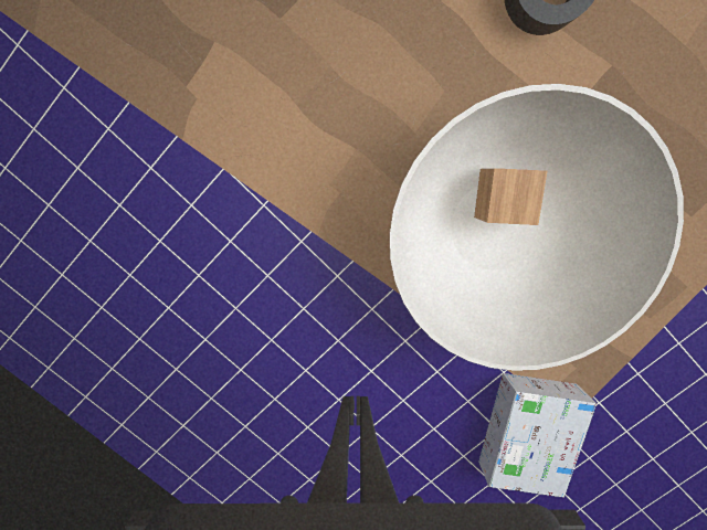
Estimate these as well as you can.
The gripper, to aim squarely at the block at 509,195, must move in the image up.
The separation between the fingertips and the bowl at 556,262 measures 0.20 metres.
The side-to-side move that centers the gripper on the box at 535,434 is 0.14 metres right.
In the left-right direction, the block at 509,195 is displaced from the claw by 0.10 metres right.
